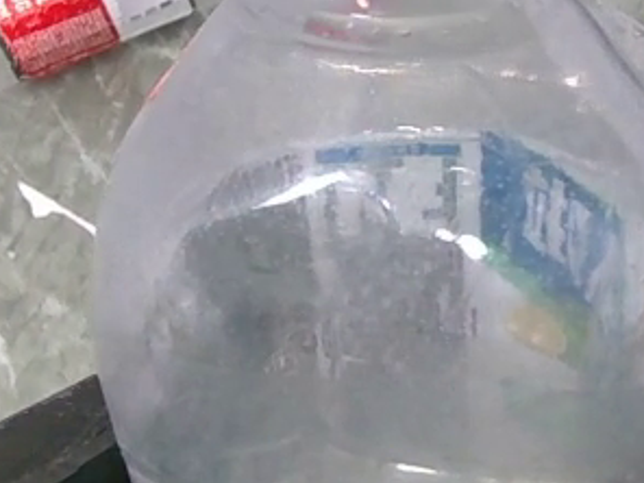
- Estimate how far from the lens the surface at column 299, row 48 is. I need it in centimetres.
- Around 8.0 cm
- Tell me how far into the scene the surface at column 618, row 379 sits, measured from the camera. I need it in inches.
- Around 3.0 in
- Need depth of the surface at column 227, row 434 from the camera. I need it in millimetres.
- Around 81 mm
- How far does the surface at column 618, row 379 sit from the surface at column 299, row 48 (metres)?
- Around 0.039 m
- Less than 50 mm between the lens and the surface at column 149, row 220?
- No
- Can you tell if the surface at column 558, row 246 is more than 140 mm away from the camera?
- No
